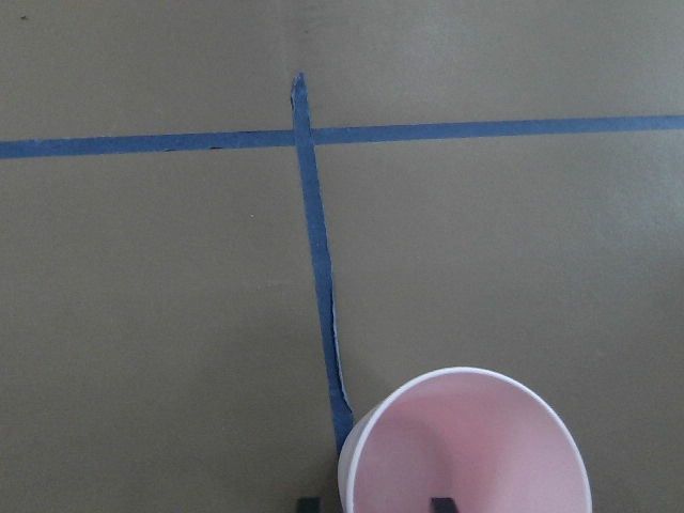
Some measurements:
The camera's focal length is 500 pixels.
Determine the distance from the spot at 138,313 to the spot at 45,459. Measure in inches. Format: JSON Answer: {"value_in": 2.8}
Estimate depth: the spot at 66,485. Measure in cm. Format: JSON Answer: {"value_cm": 21.0}
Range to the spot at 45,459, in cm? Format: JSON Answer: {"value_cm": 21.1}
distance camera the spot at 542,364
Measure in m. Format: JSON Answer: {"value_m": 0.257}
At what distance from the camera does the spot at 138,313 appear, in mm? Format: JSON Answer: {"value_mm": 233}
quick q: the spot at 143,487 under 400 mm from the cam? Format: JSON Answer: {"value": true}
